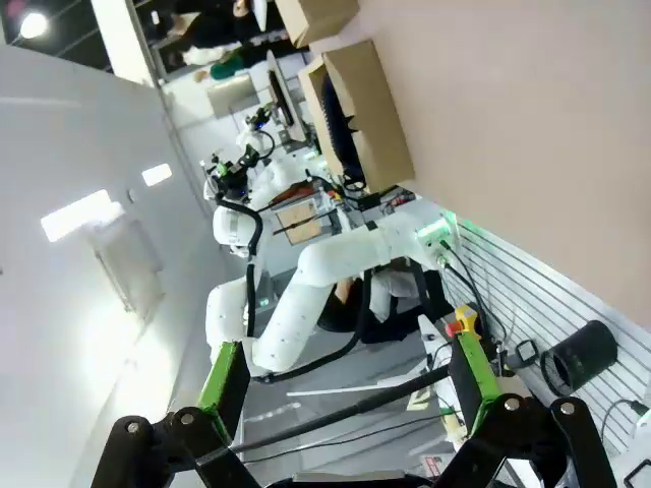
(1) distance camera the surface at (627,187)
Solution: ~18.8 cm.
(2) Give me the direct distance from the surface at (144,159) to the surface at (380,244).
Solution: ~422.7 cm.
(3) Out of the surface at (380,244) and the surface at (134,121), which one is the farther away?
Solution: The surface at (134,121).
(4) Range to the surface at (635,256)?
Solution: ~19.9 cm.
